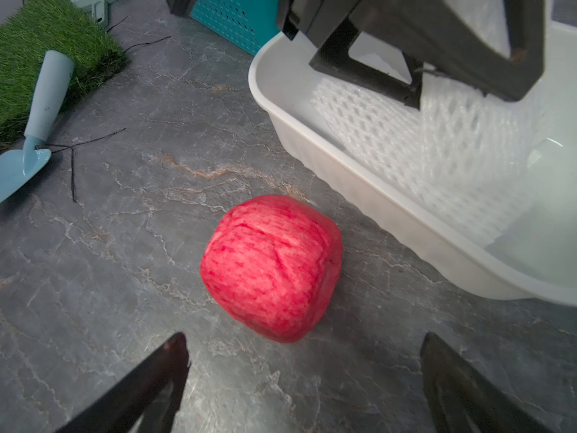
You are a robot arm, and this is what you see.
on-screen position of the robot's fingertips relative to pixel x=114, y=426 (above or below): Above
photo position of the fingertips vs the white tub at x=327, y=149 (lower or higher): Lower
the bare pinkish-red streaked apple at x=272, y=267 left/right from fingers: Left 1.4 centimetres
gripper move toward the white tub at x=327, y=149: Right 1.4 centimetres, up 5.5 centimetres, forward 7.3 centimetres
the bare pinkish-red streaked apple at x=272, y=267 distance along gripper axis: 2.2 centimetres
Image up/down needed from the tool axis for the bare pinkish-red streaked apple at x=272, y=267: Up
